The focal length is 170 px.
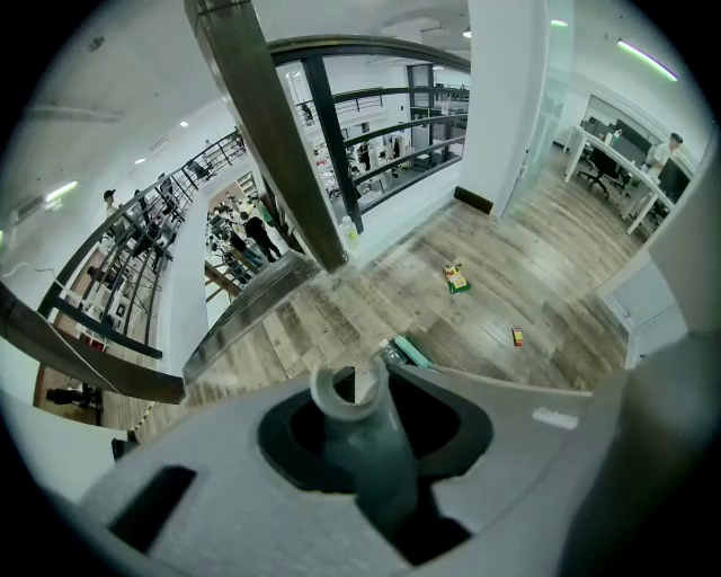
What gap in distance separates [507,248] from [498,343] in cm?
62.1

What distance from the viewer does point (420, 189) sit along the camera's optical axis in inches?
43.36

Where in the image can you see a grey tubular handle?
(367,445)

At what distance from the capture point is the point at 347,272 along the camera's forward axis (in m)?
0.964

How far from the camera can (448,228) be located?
1.022 metres

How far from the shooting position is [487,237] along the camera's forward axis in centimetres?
93.7

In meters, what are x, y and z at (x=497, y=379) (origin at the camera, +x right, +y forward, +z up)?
(0.557, 0.558, -0.394)

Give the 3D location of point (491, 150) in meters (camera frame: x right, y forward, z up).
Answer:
(0.775, 0.730, 0.834)

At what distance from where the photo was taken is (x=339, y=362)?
71.6 cm

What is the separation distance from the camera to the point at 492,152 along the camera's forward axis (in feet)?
2.412

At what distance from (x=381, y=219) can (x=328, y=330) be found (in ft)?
2.349

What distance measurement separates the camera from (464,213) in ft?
3.534

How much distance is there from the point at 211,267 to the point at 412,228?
9.825 feet

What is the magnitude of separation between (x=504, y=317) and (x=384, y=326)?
0.586 meters

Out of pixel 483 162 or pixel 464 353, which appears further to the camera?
pixel 483 162

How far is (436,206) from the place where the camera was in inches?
43.29

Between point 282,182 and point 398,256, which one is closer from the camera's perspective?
point 282,182
